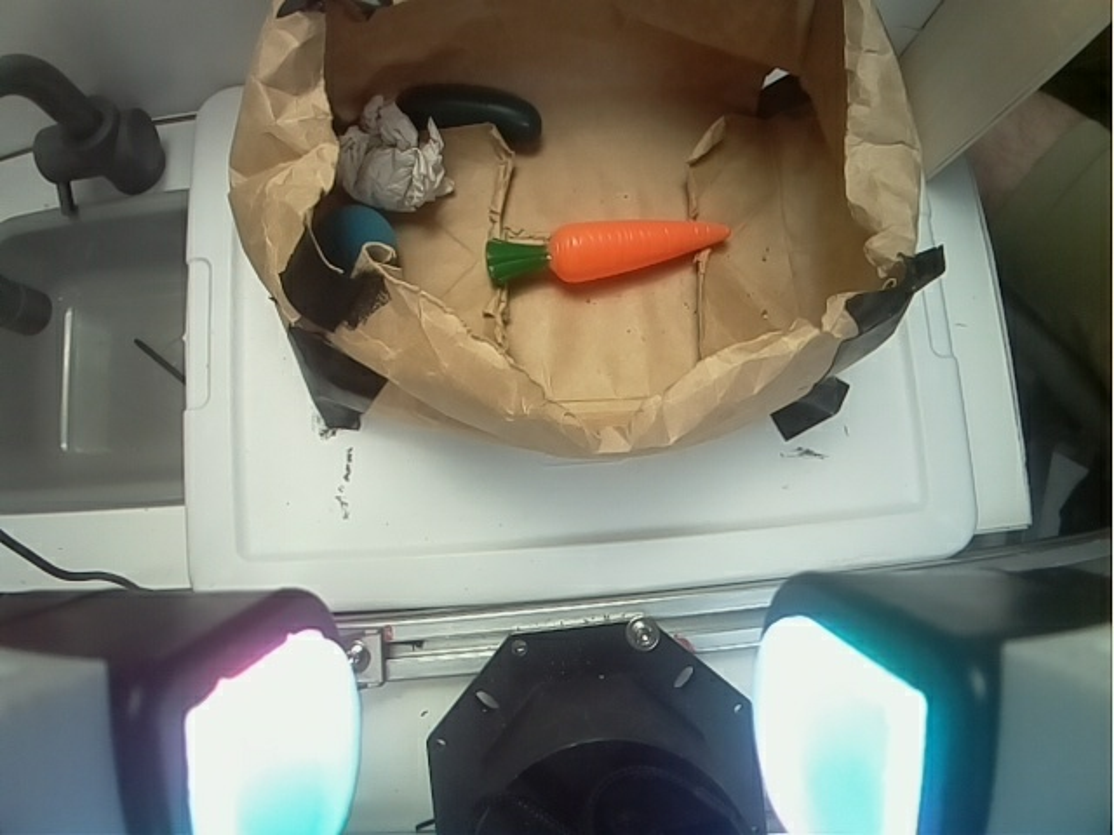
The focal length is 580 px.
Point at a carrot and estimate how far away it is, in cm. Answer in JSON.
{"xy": [624, 249], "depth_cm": 28.7}
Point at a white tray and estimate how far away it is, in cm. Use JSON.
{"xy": [573, 505], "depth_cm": 29.6}
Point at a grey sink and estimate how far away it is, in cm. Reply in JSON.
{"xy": [87, 347], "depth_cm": 31.8}
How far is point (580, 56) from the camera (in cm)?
29.5
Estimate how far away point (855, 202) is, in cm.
20.3
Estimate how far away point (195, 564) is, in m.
0.297
